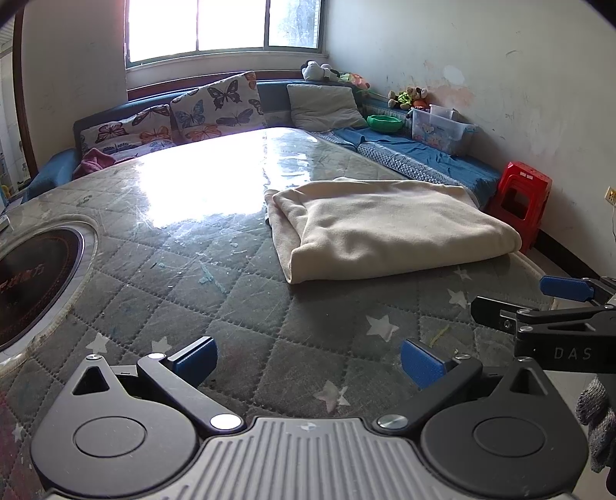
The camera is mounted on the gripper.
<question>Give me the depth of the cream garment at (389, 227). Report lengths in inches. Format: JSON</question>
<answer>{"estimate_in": 11.0}</answer>
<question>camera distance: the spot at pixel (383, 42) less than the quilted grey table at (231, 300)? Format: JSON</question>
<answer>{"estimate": false}</answer>
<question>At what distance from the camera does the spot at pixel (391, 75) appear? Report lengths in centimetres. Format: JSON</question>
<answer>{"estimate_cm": 203.1}</answer>
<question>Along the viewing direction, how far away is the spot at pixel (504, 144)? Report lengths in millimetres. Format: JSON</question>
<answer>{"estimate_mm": 1490}</answer>
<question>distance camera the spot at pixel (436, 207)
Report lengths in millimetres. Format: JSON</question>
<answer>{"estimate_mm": 317}</answer>
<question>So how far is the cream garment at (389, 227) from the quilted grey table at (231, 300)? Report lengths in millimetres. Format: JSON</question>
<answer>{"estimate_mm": 168}</answer>
